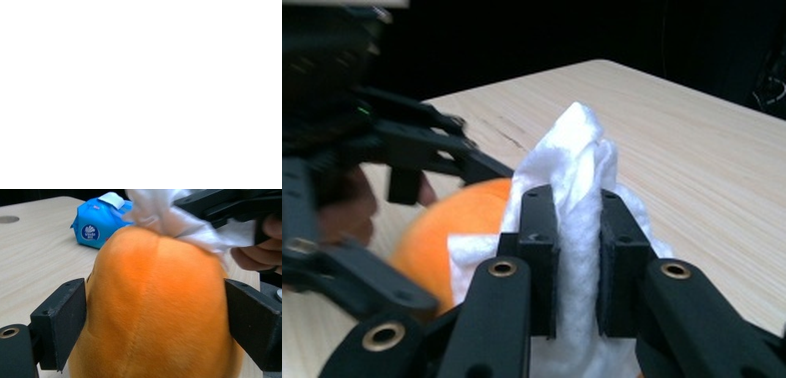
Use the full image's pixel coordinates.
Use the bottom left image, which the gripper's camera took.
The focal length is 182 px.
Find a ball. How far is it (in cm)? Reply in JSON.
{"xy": [156, 302], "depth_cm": 7.4}
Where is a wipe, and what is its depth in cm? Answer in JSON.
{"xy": [168, 206], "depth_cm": 9.6}
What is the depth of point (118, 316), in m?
0.077
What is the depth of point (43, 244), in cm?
33.1
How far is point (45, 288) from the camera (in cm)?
24.0
